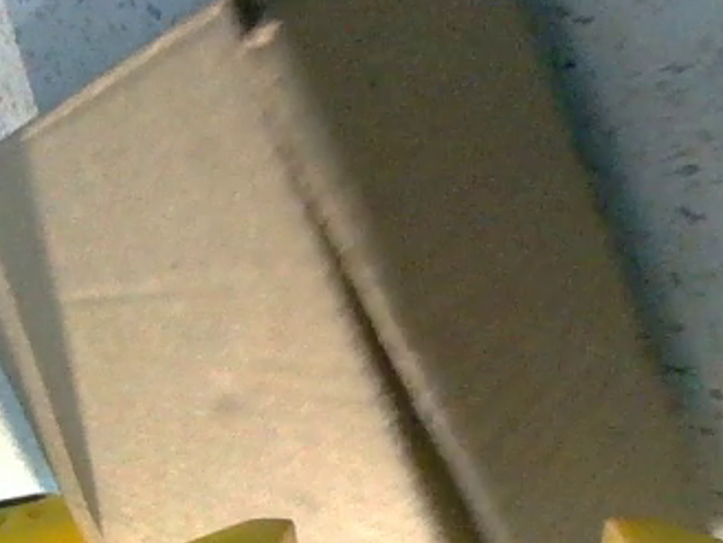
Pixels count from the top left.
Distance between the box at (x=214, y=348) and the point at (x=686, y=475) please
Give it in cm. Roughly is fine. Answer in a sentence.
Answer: distance from the box at (x=214, y=348) to the point at (x=686, y=475) is roughly 8 cm
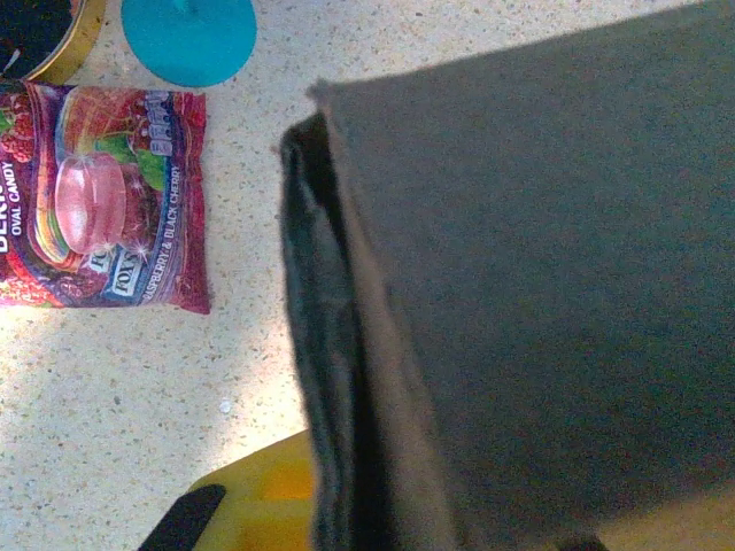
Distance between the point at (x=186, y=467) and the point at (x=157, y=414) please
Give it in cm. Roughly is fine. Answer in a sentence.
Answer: distance from the point at (x=186, y=467) to the point at (x=157, y=414) is roughly 4 cm
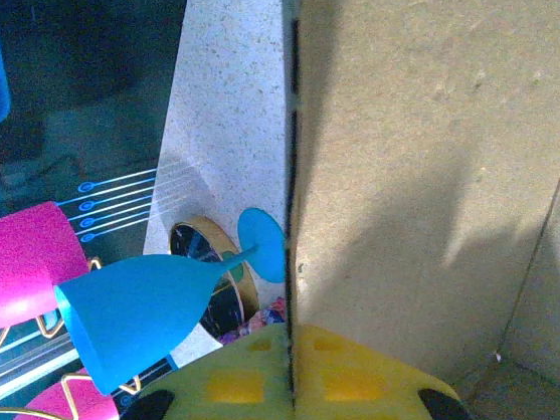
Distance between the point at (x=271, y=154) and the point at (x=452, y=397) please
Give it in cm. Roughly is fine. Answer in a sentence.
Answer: distance from the point at (x=271, y=154) to the point at (x=452, y=397) is roughly 27 cm
